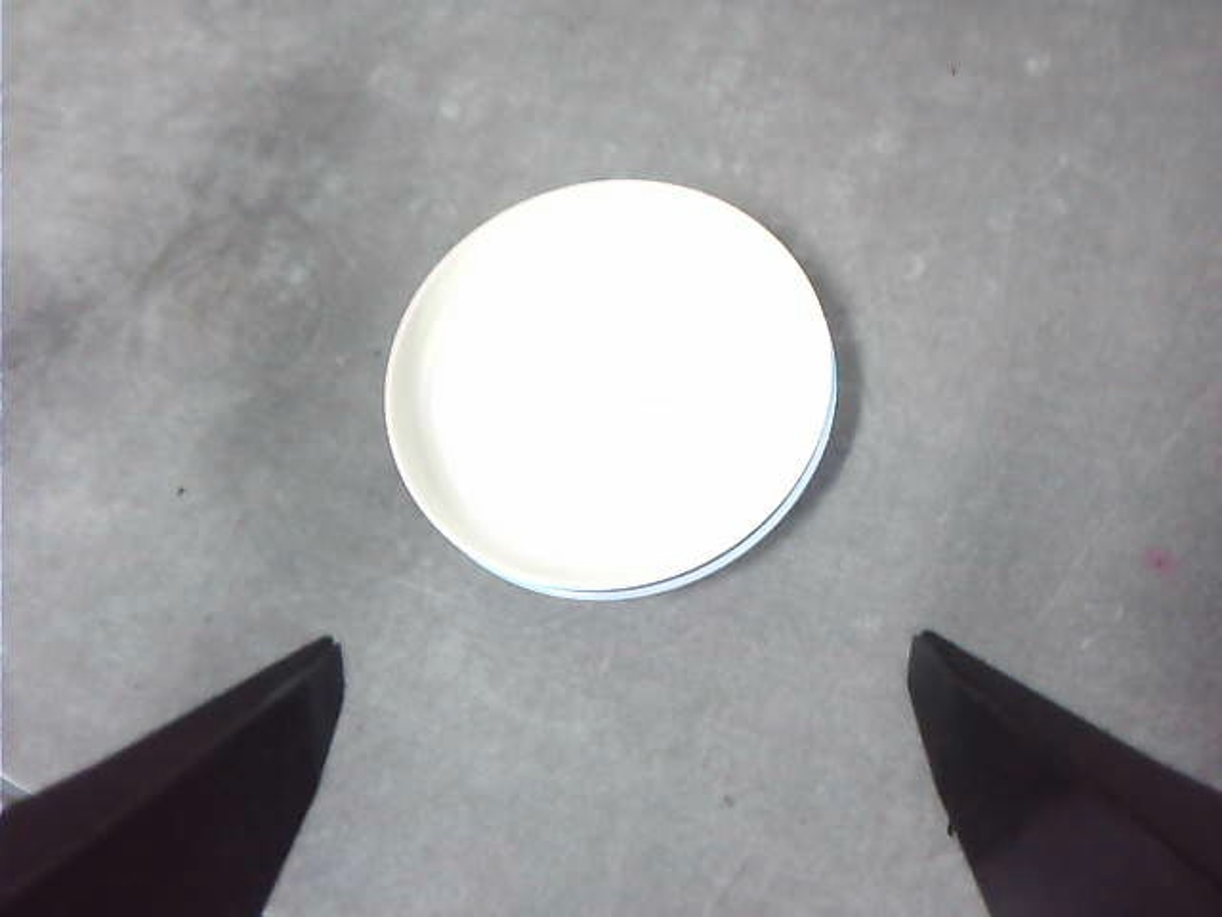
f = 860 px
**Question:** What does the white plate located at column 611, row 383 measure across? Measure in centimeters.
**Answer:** 21.3 cm.

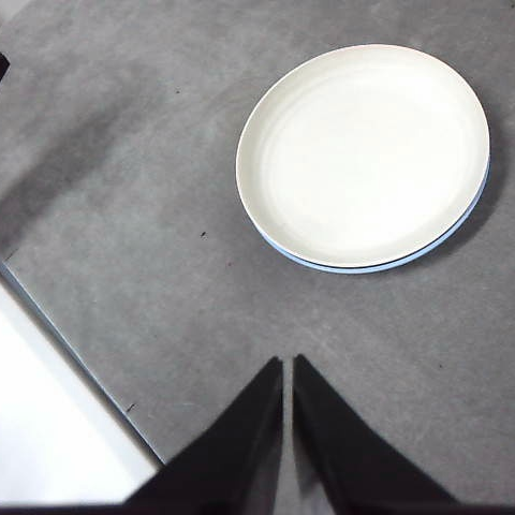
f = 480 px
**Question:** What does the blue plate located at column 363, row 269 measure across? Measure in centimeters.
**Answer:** 20.6 cm.

